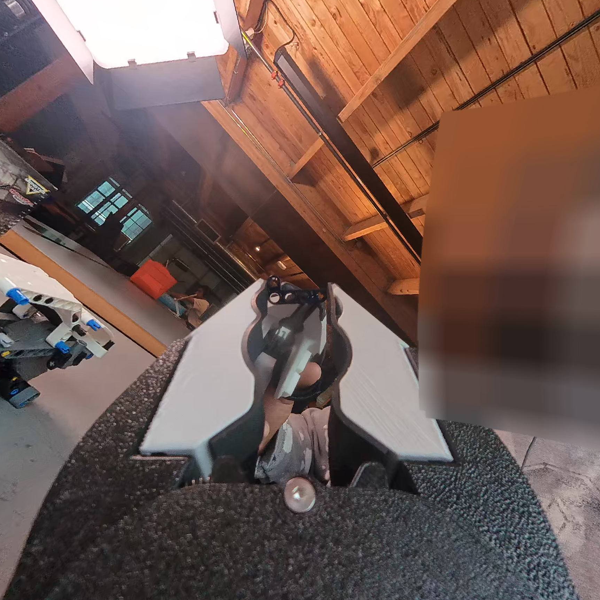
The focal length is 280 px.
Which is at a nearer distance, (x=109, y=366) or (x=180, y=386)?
(x=180, y=386)

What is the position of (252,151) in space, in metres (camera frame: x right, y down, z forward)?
(-0.664, -2.044, 4.004)

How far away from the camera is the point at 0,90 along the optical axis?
9.572 feet

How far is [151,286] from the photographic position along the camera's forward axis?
103.37 inches

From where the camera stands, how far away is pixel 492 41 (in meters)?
2.000

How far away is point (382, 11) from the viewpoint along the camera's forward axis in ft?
7.417

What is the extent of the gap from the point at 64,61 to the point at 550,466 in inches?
194.66

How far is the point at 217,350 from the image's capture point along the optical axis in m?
0.090

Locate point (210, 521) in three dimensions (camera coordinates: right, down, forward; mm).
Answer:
(-15, 38, 46)

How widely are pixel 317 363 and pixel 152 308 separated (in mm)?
1079

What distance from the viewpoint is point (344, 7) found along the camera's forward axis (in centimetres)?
239.6

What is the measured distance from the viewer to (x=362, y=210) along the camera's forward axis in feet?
13.569

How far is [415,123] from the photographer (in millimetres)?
2727

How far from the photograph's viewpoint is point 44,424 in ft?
0.672

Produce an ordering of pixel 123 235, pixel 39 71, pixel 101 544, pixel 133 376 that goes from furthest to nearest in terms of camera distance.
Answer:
pixel 123 235
pixel 39 71
pixel 133 376
pixel 101 544

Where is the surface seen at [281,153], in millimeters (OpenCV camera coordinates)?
(-265, -2111, 4206)

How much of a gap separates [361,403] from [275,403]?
0.537ft

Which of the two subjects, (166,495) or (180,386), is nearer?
(166,495)

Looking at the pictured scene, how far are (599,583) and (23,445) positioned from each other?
36.4 cm

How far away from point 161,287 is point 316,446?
2.663 metres

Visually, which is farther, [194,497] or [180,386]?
[180,386]

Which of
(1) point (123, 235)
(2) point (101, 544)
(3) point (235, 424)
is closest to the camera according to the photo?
(2) point (101, 544)

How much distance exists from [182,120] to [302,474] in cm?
492.2
